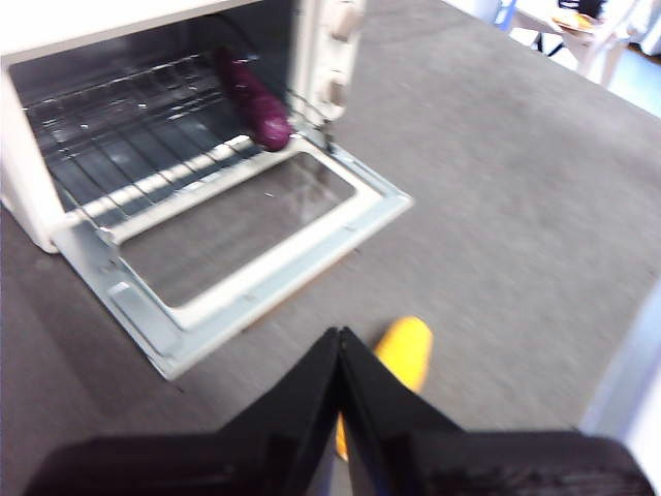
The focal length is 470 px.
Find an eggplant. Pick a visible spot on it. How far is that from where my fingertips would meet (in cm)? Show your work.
Where the fingertips would meet: at (342, 361), depth ≈ 12.3 cm
Eggplant: at (262, 113), depth ≈ 44.0 cm
Ahead = object depth − fingertip depth = 44.0 − 12.3 = 31.7 cm
Right of the fingertips ≈ -7.2 cm
Down from the fingertips ≈ -15.7 cm
Total distance = √(ahead² + right² + down²) = √(31.7² + (-7.2)² + (-15.7)²) = 36.1 cm
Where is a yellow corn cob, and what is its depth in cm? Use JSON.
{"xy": [403, 350], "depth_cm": 37.9}
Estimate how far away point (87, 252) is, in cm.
38.0
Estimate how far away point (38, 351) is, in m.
0.372
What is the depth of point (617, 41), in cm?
177.6
